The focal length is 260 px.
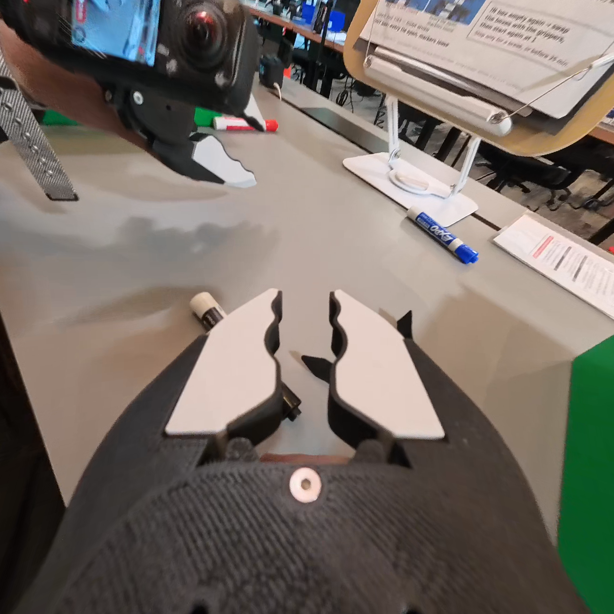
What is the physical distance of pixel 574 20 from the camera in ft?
0.80

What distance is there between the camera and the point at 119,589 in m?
0.04

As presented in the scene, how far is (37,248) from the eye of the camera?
223mm

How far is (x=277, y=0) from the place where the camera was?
6.664ft

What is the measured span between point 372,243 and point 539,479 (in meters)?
0.27

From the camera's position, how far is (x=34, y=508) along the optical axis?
166mm

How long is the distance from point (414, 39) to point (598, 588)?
1.677 ft

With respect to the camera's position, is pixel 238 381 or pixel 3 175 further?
pixel 3 175

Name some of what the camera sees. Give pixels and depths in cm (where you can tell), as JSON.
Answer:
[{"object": "black strap", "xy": [315, 365], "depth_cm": 20.5}, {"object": "grey table", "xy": [332, 239], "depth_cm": 32.2}, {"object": "red marker", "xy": [244, 124]}, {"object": "black marker", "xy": [206, 310], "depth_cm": 20.0}, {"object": "blue marker", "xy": [442, 234], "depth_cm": 35.8}]

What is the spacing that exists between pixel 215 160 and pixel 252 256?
92 millimetres

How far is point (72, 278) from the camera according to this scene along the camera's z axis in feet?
0.70

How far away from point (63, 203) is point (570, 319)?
0.59m

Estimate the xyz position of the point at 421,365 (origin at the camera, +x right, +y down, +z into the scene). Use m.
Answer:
(0.038, 0.019, 0.085)

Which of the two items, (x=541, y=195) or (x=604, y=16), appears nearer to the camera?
(x=604, y=16)

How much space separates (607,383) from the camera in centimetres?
20.9

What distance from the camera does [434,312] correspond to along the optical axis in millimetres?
276

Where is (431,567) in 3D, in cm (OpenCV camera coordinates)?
(2.0, 4.1, 4.1)

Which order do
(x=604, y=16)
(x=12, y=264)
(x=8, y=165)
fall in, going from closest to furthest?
1. (x=12, y=264)
2. (x=604, y=16)
3. (x=8, y=165)
